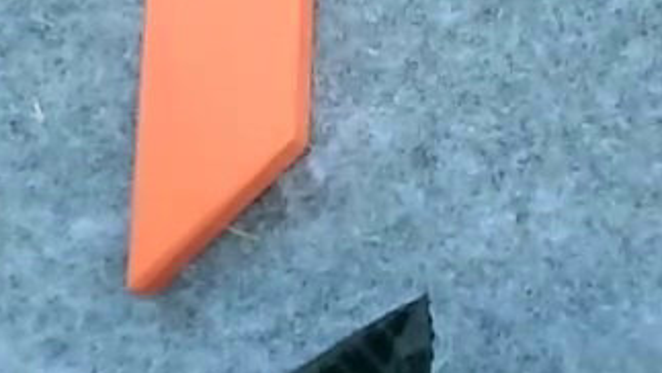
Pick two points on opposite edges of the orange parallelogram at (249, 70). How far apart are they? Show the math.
Real size ≈ 2.6 cm
Opposite edges: (142, 63), (310, 74)
Size in pixels = √((310 - 142)² + (74 - 63)²) = 168 px
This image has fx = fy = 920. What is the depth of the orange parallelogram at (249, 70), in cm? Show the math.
Distance from the camera = focal length · real size / size in pixels = 920 · 2.6 / 168 = 14.2 cm
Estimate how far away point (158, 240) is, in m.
0.138
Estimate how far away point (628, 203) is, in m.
0.138
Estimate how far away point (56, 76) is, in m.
0.152
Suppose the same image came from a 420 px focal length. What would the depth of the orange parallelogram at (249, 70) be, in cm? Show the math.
Distance from the camera = focal length · real size / size in pixels = 420 · 2.6 / 168 = 6.5 cm
